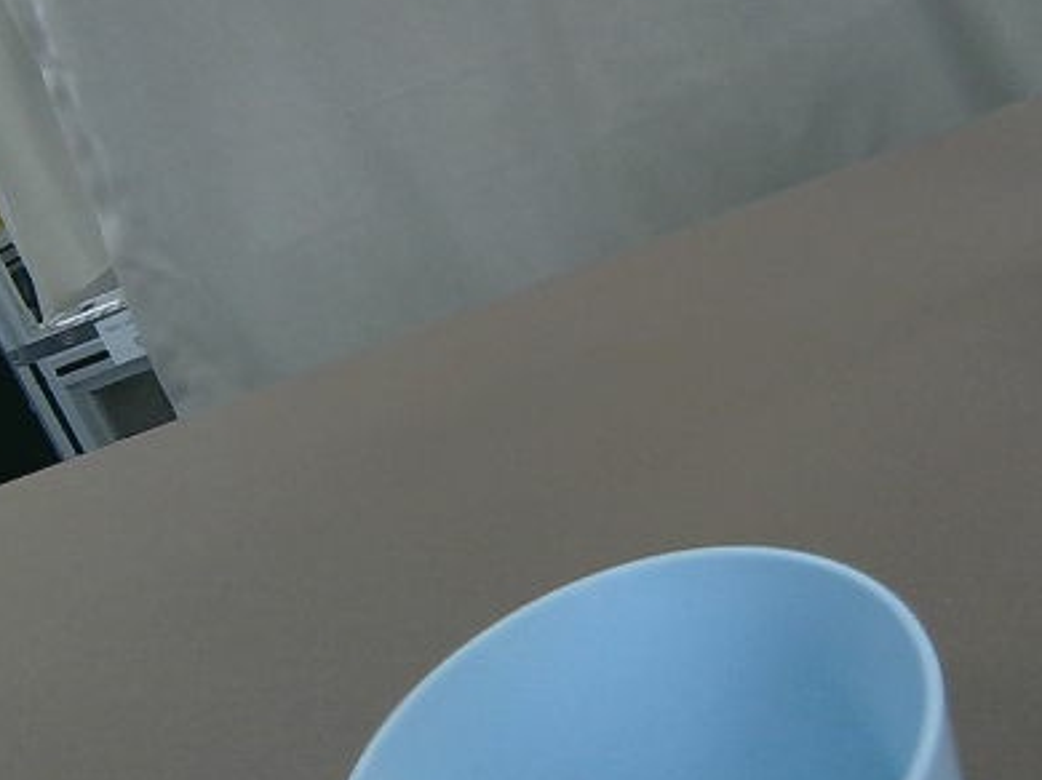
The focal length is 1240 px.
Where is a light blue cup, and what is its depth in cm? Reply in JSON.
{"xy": [701, 733], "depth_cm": 19.1}
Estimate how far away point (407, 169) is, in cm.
120.8
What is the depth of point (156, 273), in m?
1.244
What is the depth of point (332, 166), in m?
1.210
